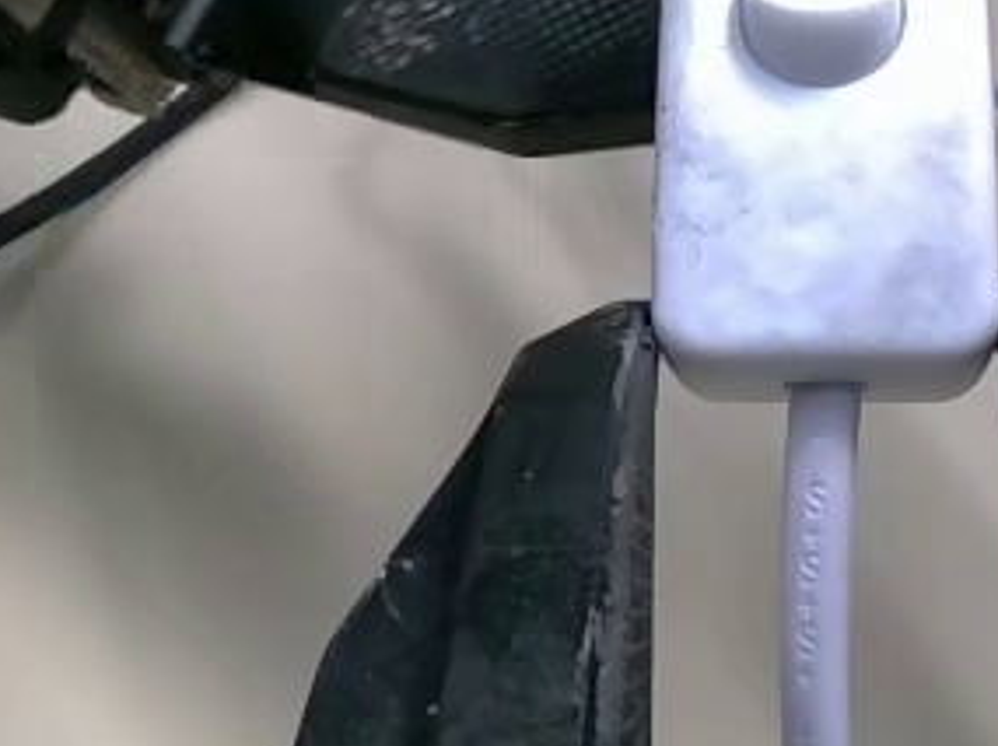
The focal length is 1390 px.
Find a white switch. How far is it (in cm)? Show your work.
Pixel: (821, 92)
Edge pixels: (660, 56), (989, 56)
Span in the image = 989 − 660 = 329 px
Physical span ≈ 2.5 cm
Distance = focal length × physical span ÷ span in the image = 1390 × 2.5 ÷ 329 = 10.6 cm
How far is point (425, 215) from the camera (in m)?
0.243
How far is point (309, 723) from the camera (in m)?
0.064
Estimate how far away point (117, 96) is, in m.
0.175
